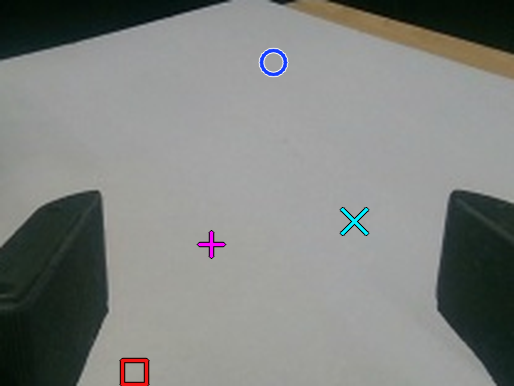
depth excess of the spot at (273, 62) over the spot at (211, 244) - 9 inches.
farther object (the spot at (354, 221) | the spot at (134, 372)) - The spot at (354, 221).
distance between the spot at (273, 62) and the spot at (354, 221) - 10 inches.
